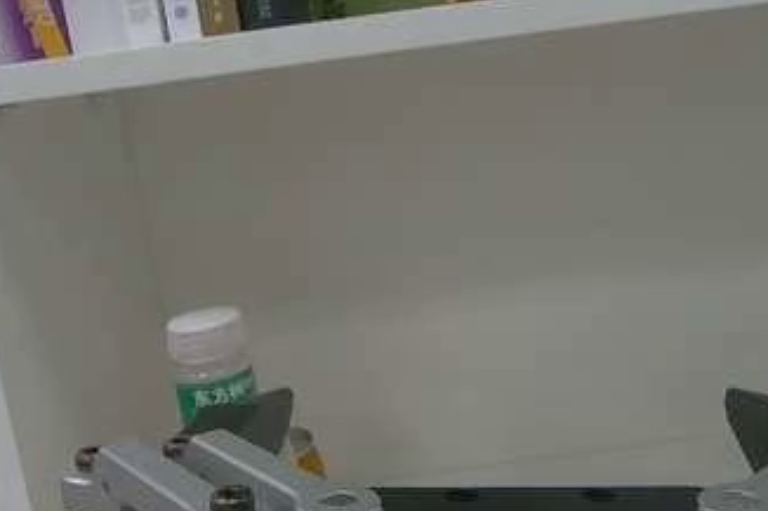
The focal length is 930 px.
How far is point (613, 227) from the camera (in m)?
0.691
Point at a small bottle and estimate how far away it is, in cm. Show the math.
Pixel: (206, 340)
Edges: (176, 370), (248, 357)
Apparent size = √((248 − 176)² + (370 − 357)²) = 73 px
Actual size ≈ 3.7 cm
Distance from the camera = focal length × actual size ÷ apparent size = 930 × 3.7 ÷ 73 = 47.1 cm
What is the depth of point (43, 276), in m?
0.514
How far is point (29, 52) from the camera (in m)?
0.487
